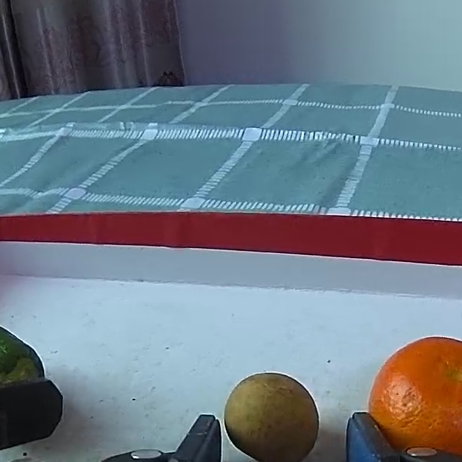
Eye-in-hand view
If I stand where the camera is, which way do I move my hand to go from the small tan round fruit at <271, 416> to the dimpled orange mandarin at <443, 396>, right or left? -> right
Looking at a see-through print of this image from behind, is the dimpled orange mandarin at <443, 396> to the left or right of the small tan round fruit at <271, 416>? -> left
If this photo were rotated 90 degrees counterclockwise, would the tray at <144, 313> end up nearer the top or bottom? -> bottom
